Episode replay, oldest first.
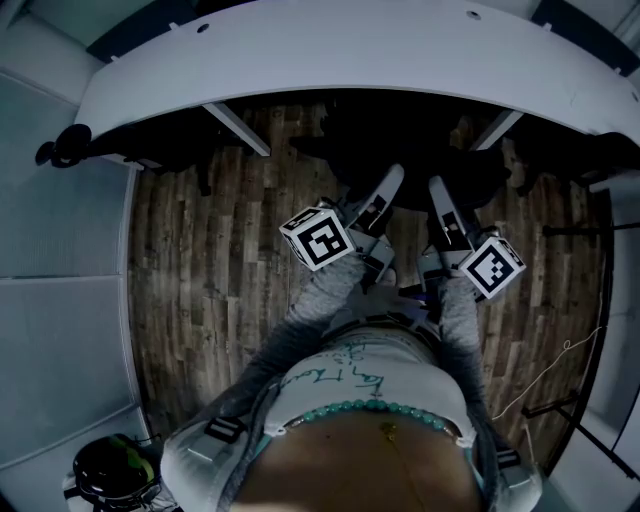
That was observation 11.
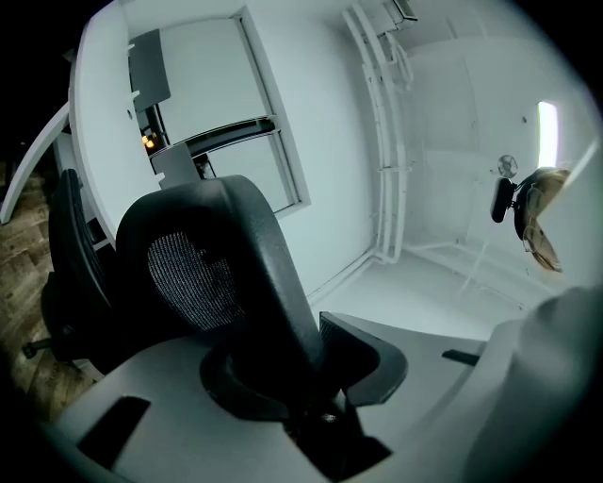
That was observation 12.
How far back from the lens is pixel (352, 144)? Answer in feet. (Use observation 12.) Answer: 4.7 ft.
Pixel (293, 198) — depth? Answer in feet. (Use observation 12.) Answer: 4.8 ft.
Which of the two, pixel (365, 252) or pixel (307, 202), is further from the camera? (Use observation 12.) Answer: Pixel (365, 252).
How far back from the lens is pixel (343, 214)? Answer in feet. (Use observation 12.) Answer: 5.7 ft.
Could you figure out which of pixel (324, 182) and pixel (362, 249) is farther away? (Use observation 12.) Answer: Pixel (362, 249).
